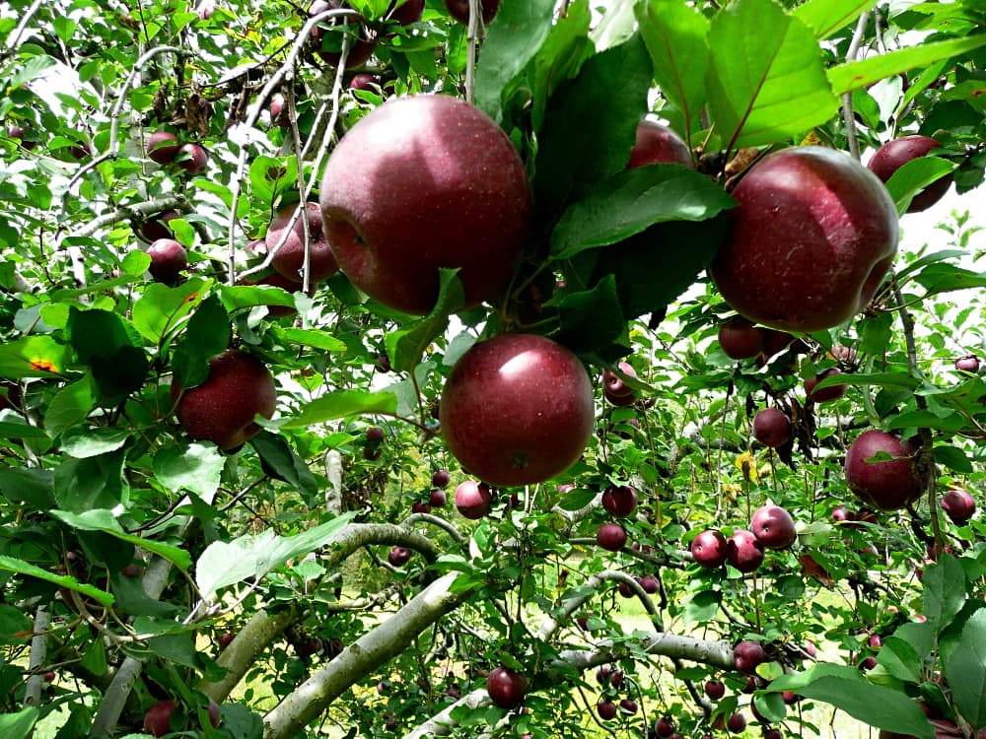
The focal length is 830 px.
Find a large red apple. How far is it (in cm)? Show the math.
Position in the image: (425, 201)
Edge pixels: (399, 99), (464, 305)
Apparent size = √((464 - 399)² + (305 - 99)²) = 216 px
Physical size ≈ 8.3 cm
Distance = focal length × physical size / apparent size = 830 × 8.3 / 216 = 31.9 cm
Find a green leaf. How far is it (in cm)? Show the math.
Position in the image: (636, 206)
Edge pixels: (551, 234), (717, 184)
Apparent size = √((717 - 551)² + (234 - 184)²) = 173 px
Physical size ≈ 6.3 cm
Distance = focal length × physical size / apparent size = 830 × 6.3 / 173 = 30.2 cm
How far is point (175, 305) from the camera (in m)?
0.461
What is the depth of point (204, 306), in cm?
45.5
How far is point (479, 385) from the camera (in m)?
0.328
